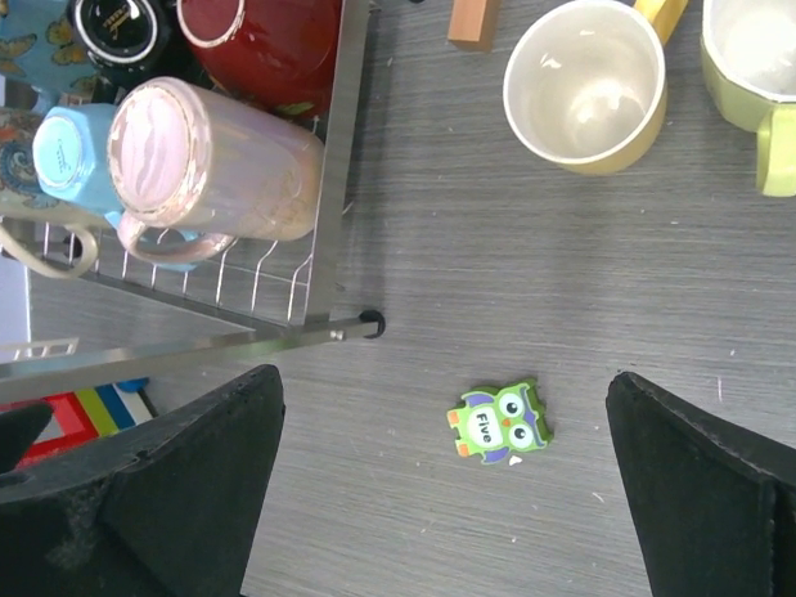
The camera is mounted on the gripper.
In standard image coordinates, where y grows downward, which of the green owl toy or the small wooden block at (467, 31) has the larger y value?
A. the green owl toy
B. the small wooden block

A. the green owl toy

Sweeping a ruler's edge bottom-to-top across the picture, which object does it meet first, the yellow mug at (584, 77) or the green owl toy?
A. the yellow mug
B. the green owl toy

B. the green owl toy

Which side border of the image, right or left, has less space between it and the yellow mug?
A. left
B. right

B. right

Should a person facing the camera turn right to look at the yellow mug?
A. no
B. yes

A. no

